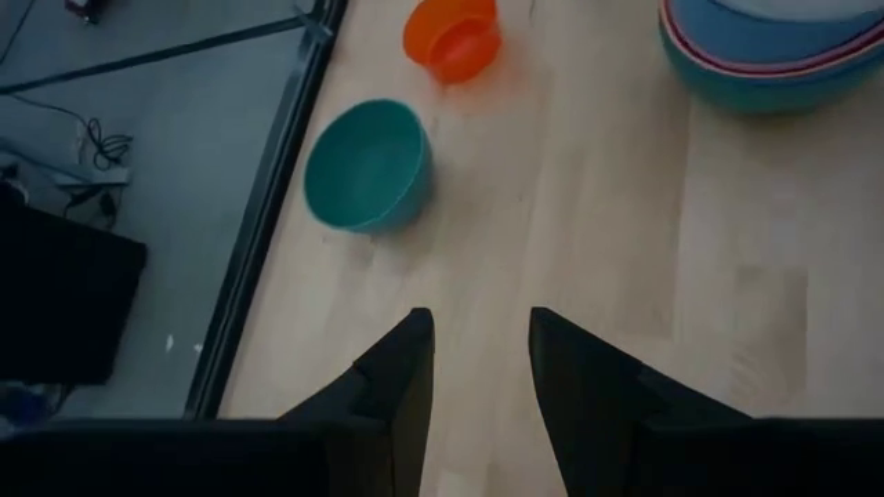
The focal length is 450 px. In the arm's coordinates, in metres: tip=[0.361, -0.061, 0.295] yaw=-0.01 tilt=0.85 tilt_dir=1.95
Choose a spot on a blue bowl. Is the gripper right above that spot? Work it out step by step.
Blue bowl: pixel (741, 39)
Spot straight below the gripper: (605, 414)
Offset right in the image ≈ 0.131 m
Offset up in the image ≈ 0.225 m
Image right, in the arm's axes = (cos(yaw), sin(yaw)) = (cos(-0.01), sin(-0.01)) = (1.000, -0.010)
Image up, in the arm's axes = (-sin(yaw), cos(yaw)) = (0.010, 1.000)
Move = offset right × image right + offset up × image up = 0.131 × (1.000, -0.010) + 0.225 × (0.010, 1.000) = (0.133, 0.224) m
Goal = tip + move = (0.361, -0.061) + (0.133, 0.224) = (0.494, 0.163) m
Distance to move = √(0.133² + 0.224²) = 0.261 m
Lined up (within 0.02 m)? 0.261 ≥ 0.02, so no
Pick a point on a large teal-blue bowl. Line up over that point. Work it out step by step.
Large teal-blue bowl: pixel (369, 163)
Spot straight below the gripper: (605, 414)
Offset right in the image ≈ -0.223 m
Offset up in the image ≈ 0.284 m
Image right, in the arm's axes = (cos(yaw), sin(yaw)) = (cos(-0.01), sin(-0.01)) = (1.000, -0.010)
Image up, in the arm's axes = (-sin(yaw), cos(yaw)) = (0.010, 1.000)
Move = offset right × image right + offset up × image up = -0.223 × (1.000, -0.010) + 0.284 × (0.010, 1.000) = (-0.220, 0.286) m
Goal = tip + move = (0.361, -0.061) + (-0.220, 0.286) = (0.141, 0.225) m
Distance to move = √((-0.220)² + 0.286²) = 0.361 m
Lined up already (within 0.02 m)? 0.361 ≥ 0.02, so no
